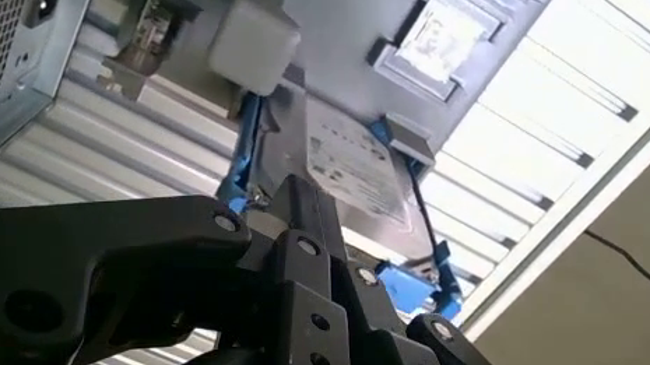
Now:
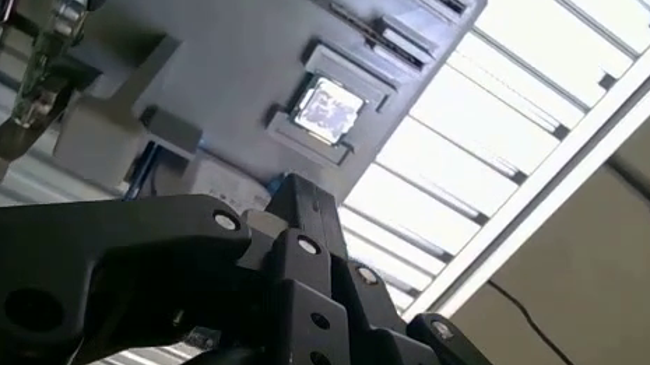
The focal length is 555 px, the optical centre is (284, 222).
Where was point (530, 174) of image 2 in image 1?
[640, 109]
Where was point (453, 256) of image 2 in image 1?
[553, 202]
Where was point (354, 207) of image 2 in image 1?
[452, 153]
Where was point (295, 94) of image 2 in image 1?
[404, 26]
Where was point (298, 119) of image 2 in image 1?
[407, 52]
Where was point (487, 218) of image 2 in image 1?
[591, 160]
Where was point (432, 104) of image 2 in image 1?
[542, 34]
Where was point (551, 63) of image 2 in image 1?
out of view
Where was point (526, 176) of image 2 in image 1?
[635, 112]
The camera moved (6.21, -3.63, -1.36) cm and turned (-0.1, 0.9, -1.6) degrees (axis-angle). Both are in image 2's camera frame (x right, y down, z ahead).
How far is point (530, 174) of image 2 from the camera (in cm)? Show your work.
In image 1: (640, 109)
Lens distortion: small
Corrected for the turn = (640, 109) rotated by (0.1, -0.9, 1.6) degrees = (631, 119)
Disparity in x = 631 - 530 = 101 px
Pixels from centre = 631 - 284 = 347 px
Depth = (focal length * move right - pixels from centre * move ahead) / disparity = (555 * 6.21 - 347 * (-1.36)) / 101 = (3446.55 - (-471.92)) / 101 = 3918.47 / 101 = 38.8 cm
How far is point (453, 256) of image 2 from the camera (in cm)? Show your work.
In image 1: (553, 202)
Lens distortion: small
Corrected for the turn = (553, 202) rotated by (0.1, -0.9, 1.6) degrees = (543, 209)
Disparity in x = 543 - 453 = 90 px
Pixels from centre = 543 - 284 = 259 px
Depth = (focal length * move right - pixels from centre * move ahead) / disparity = (555 * 6.21 - 259 * (-1.36)) / 90 = (3446.55 - (-352.24)) / 90 = 3798.79 / 90 = 42.2 cm
